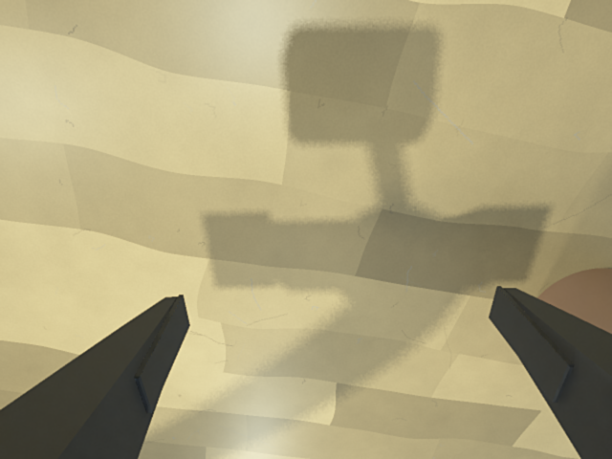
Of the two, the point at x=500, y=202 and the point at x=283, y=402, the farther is the point at x=283, y=402.
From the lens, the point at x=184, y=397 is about 23.1 cm away.
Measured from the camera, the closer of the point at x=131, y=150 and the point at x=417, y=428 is the point at x=131, y=150.
